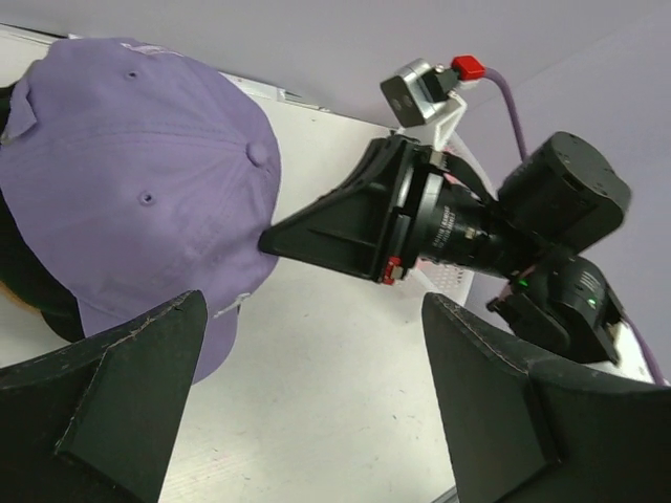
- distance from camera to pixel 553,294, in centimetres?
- Roughly 28.9 cm
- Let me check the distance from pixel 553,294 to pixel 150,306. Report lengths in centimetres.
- Roughly 27.3 cm
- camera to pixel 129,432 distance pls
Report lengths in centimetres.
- Roughly 9.4 cm
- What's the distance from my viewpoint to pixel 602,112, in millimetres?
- Roughly 722 mm
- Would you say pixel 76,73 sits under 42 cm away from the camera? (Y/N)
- Y
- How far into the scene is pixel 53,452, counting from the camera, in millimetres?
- Roughly 68 mm
